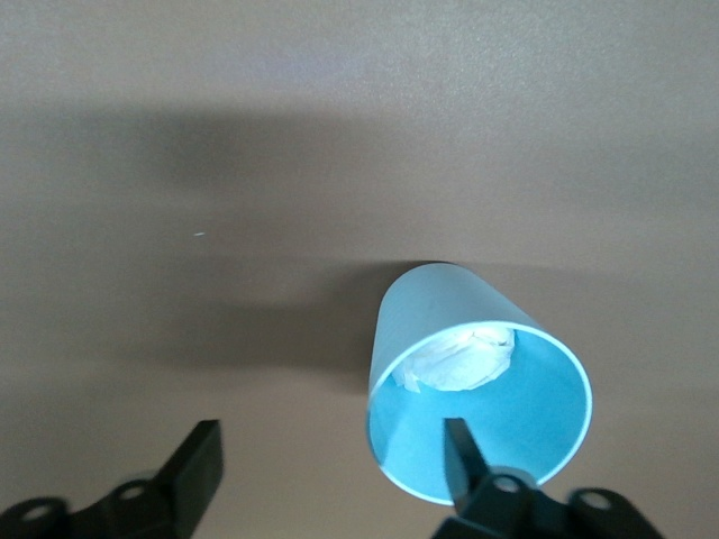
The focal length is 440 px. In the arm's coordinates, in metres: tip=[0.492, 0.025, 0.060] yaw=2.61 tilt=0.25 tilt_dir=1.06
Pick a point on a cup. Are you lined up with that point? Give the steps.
Cup: at (449, 326)
Spot straight below the gripper: (339, 342)
Gap right in the picture: about 0.039 m
Gap up in the picture: about 0.051 m
Picture right, in the arm's axes = (cos(yaw), sin(yaw)) = (cos(2.61), sin(2.61)) = (-0.862, 0.507)
Picture up, in the arm's axes = (-sin(yaw), cos(yaw)) = (-0.507, -0.862)
Move = gap right * picture right + gap up * picture up = 0.039 * (-0.862, 0.507) + 0.051 * (-0.507, -0.862) = (-0.059, -0.024) m
Goal = tip + move = (0.492, 0.025) + (-0.059, -0.024) = (0.433, 0.001) m
Distance to move = sqrt((-0.059)^2 + (-0.024)^2) = 0.064 m
Lined up (within 0.02 m)? 0.064 >= 0.02, so no
